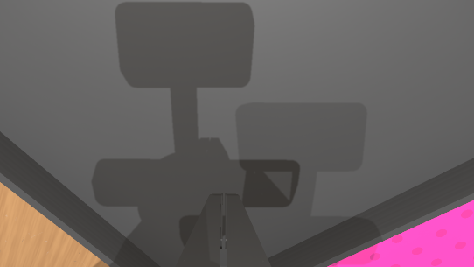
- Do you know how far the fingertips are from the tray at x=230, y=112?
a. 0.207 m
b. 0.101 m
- b
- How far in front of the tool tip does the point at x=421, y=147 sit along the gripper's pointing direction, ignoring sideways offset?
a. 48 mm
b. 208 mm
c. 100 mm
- c
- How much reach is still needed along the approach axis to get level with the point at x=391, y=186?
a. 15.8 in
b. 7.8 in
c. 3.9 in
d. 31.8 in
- c
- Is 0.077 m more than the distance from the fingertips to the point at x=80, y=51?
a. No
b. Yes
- a
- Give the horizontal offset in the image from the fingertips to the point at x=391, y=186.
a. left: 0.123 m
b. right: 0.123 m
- b
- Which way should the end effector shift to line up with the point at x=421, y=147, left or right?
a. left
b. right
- b
